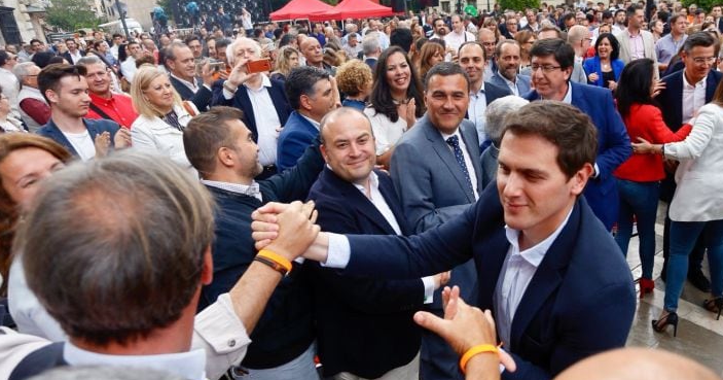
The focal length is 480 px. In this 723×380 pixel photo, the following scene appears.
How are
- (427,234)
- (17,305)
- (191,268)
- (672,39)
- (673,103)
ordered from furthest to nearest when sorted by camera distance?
(672,39)
(673,103)
(427,234)
(17,305)
(191,268)

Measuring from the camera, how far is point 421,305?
234 centimetres

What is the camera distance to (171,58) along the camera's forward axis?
550 centimetres

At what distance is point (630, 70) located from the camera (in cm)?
355

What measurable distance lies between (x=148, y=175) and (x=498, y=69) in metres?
4.72

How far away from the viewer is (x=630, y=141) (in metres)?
3.53

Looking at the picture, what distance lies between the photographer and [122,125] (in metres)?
4.88

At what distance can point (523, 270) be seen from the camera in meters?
1.72

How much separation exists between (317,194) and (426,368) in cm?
111

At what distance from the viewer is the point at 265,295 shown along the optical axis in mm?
1618

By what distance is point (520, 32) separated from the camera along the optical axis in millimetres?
6708

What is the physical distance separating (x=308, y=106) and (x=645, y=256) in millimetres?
3034

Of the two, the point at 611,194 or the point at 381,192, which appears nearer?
the point at 381,192

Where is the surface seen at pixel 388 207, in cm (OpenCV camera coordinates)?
(15, 10, 261)

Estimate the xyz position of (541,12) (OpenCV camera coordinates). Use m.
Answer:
(7.28, -7.16, 19.02)

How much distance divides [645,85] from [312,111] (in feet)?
8.25

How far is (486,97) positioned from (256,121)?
215 centimetres

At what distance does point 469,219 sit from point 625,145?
1.91 m

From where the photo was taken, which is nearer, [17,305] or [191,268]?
[191,268]

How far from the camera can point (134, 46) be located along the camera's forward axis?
9.67m

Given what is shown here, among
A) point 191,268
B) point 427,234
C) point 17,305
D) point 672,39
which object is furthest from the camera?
point 672,39

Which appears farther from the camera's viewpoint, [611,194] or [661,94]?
[661,94]

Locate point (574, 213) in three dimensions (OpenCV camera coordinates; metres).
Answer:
(0.74, 0.08, 1.64)
